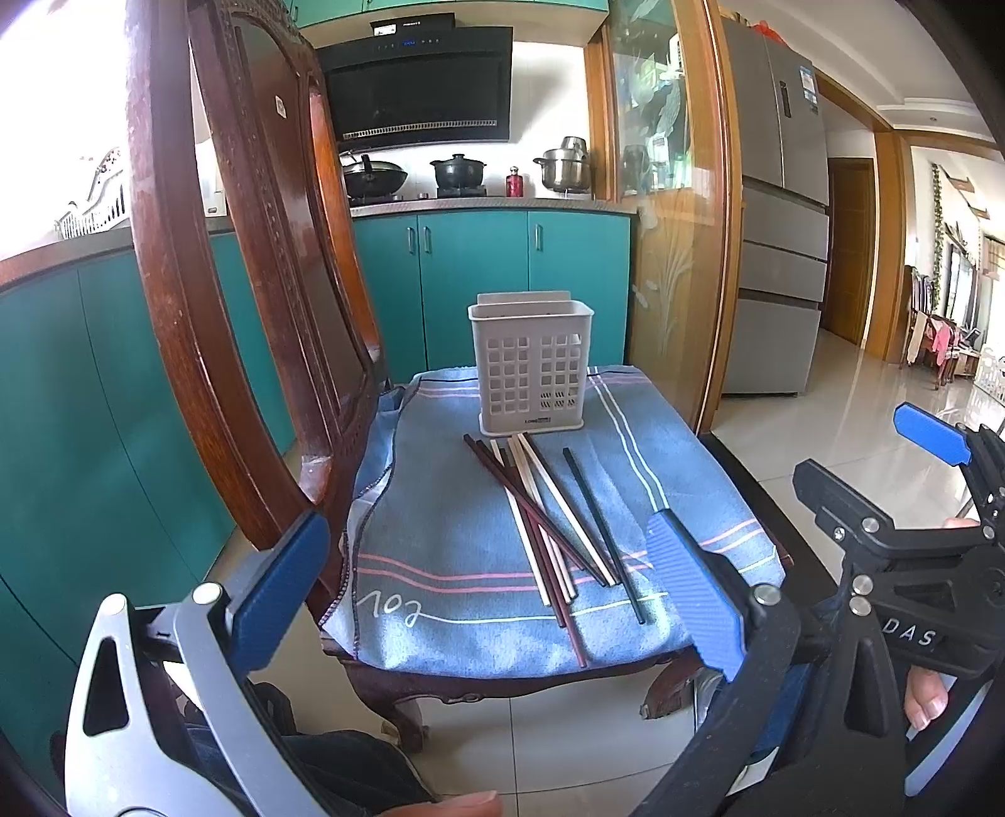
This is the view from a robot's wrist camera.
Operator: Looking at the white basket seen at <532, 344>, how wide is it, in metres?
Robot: approx. 0.133 metres
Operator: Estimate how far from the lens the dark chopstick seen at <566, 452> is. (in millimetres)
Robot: approx. 434 millimetres
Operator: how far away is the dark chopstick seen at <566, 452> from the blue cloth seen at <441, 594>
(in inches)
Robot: approx. 9.0 inches
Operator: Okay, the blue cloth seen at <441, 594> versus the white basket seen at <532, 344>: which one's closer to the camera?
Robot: the blue cloth
